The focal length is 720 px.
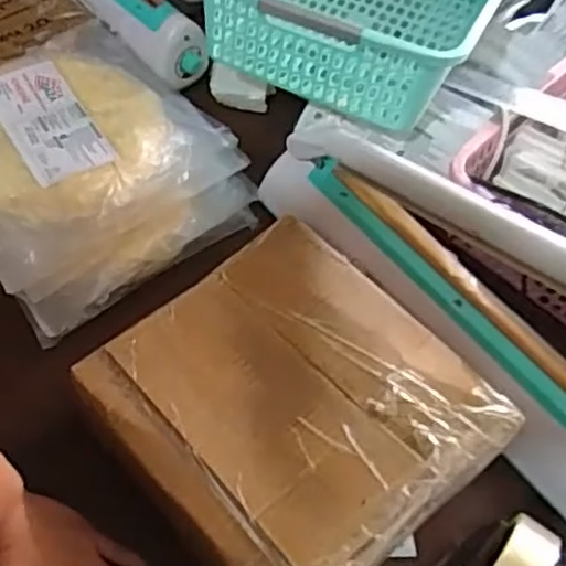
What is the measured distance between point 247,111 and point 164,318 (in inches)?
12.80

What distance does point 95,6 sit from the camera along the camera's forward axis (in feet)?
2.474

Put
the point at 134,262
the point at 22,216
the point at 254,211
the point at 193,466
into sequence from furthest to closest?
the point at 254,211
the point at 134,262
the point at 22,216
the point at 193,466

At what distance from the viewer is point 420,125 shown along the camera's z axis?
27.15 inches

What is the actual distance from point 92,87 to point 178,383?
293mm

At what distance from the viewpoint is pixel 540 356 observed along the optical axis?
0.591 m

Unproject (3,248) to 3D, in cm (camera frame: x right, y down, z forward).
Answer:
(-22.2, -2.7, 54.4)

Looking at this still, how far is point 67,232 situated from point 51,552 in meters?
0.235

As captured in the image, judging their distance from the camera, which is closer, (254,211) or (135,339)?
(135,339)

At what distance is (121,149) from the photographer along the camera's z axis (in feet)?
1.978

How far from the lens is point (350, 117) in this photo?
675mm

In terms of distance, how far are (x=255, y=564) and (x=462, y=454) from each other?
0.521 ft

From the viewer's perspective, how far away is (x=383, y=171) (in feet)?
1.929

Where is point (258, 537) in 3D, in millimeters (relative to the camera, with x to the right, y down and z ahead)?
(-19, 161, 479)

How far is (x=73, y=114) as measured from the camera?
24.30 inches

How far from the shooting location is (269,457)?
0.506 metres

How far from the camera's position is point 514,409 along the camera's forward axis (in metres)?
0.551

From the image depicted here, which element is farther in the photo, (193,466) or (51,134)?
(51,134)

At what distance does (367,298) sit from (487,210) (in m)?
0.113

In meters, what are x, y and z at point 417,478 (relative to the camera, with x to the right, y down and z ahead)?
(0.084, 0.127, 0.512)

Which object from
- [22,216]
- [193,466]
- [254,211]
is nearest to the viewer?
[193,466]

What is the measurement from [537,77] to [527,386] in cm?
31.6

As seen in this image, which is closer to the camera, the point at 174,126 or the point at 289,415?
the point at 289,415
